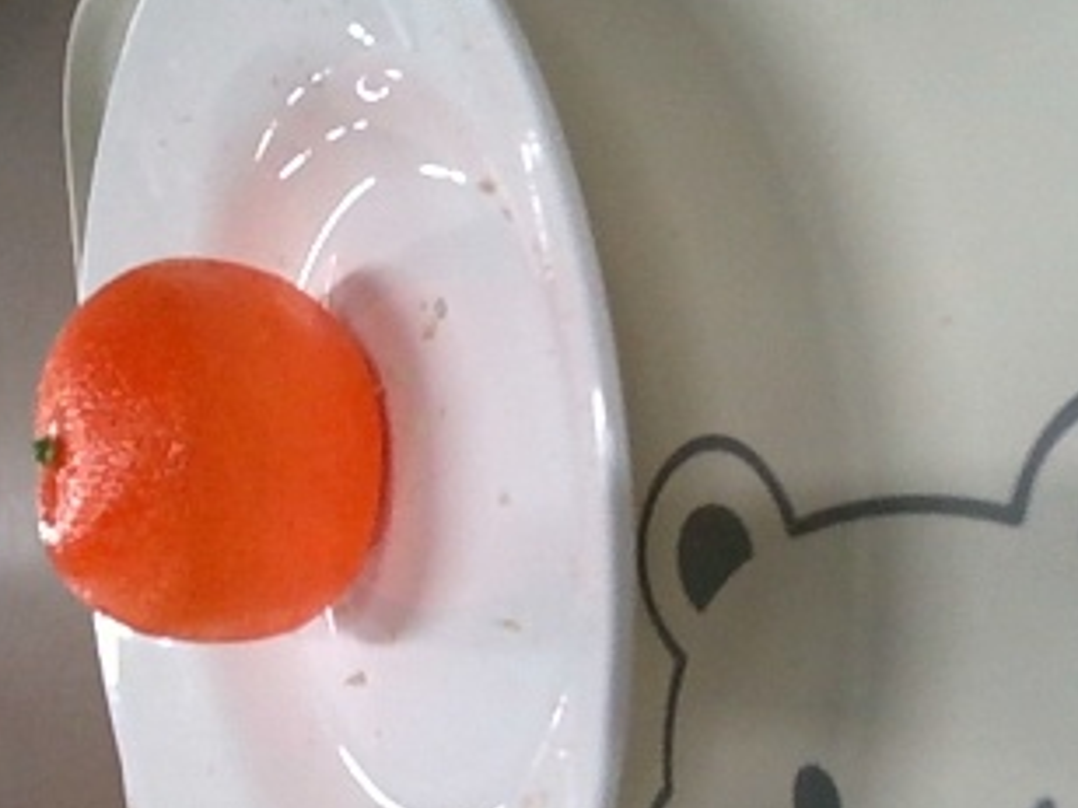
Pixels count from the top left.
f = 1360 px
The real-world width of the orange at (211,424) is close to 62 mm.
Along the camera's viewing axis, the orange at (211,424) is 234 mm out.
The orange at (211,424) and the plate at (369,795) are 89 mm apart.
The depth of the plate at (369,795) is 281 mm.
